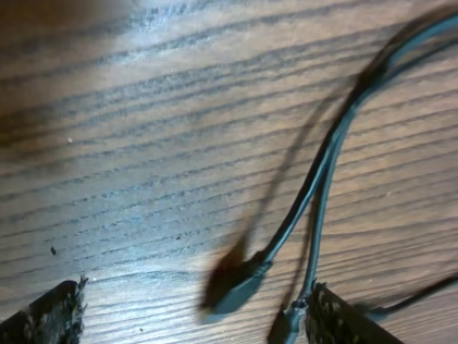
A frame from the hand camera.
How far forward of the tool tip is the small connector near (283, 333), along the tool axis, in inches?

2.5 in or so.

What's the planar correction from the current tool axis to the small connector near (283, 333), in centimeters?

Move the gripper 4.6 cm right and 8.6 cm down.

